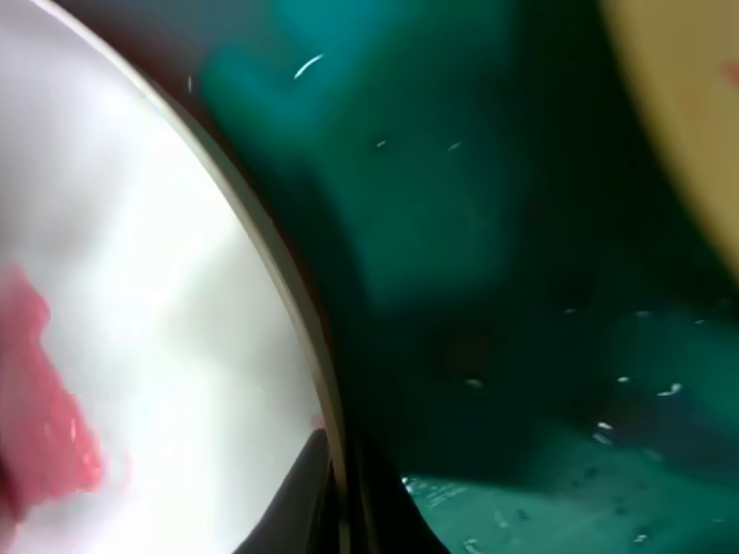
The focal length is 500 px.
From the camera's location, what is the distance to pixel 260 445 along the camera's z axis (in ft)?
0.341

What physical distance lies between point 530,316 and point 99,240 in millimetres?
87

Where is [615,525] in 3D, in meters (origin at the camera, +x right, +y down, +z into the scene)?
(0.042, 0.043, 0.088)

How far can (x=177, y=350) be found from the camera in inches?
4.11

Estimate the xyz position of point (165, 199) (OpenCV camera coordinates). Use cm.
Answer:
(-4.0, -1.5, 9.6)

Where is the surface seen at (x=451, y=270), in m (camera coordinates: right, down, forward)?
(0.014, -0.001, 0.084)

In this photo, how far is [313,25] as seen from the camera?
0.261ft

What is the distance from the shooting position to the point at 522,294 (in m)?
0.082

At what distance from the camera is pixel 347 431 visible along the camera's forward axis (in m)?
0.097

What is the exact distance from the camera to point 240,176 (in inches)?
3.54

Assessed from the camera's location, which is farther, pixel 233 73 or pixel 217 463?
pixel 217 463

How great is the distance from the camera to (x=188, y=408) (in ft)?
0.352

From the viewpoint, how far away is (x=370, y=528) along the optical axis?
60mm

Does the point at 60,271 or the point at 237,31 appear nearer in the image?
the point at 237,31

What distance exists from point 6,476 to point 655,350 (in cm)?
15.8

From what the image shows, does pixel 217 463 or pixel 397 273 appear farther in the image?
pixel 217 463

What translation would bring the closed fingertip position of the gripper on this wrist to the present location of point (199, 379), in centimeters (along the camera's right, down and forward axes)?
(-3.1, -1.3, 1.0)

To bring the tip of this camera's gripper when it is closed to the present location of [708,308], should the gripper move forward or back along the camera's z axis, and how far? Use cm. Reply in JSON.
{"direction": "back", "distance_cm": 2.0}

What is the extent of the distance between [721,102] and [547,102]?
2.1 cm

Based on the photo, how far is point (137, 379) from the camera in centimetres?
10.9

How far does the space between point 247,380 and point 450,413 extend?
4.1 centimetres

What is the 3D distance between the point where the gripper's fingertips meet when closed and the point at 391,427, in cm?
1.1

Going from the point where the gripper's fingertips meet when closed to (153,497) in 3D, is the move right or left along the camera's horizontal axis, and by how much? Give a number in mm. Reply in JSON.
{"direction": "left", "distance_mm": 46}

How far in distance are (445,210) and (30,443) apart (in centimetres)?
12.2

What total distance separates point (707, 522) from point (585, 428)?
0.94 inches
